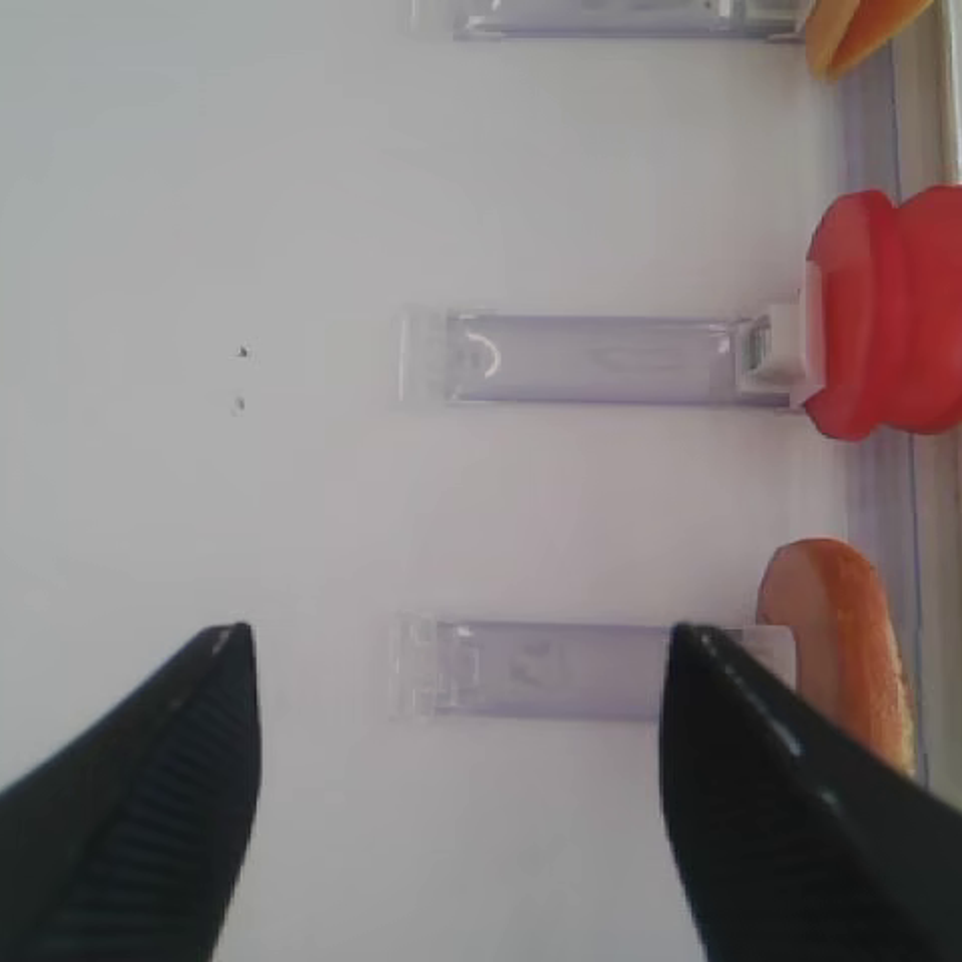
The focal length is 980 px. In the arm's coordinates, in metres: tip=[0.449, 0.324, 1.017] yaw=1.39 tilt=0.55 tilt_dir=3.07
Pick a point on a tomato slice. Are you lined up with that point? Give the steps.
Tomato slice: pixel (856, 249)
Where the gripper would land: (497, 626)
Error right in the picture ~ 0.111 m
Error up in the picture ~ 0.114 m
Picture right, in the arm's axes = (cos(yaw), sin(yaw)) = (cos(1.39), sin(1.39)) = (0.180, 0.984)
Picture up, in the arm's axes = (-sin(yaw), cos(yaw)) = (-0.984, 0.180)
Move = error right * picture right + error up * picture up = 0.111 * (0.180, 0.984) + 0.114 * (-0.984, 0.180) = (-0.092, 0.130) m
New position = tip + move = (0.449, 0.324) + (-0.092, 0.130) = (0.357, 0.454) m
Length of the move = sqrt((-0.092)**2 + 0.130**2) = 0.159 m
Lined up (within 0.02 m)? 0.159 >= 0.02, so no
